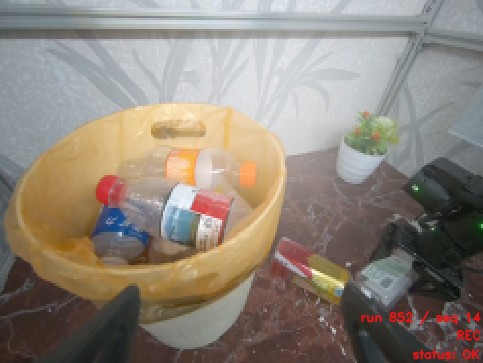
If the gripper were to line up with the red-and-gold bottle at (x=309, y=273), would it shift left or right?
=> right
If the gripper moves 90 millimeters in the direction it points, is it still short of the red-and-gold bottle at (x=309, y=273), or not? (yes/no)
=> yes
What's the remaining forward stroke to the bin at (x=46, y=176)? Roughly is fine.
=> 131 millimeters
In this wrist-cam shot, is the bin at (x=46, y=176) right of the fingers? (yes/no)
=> no
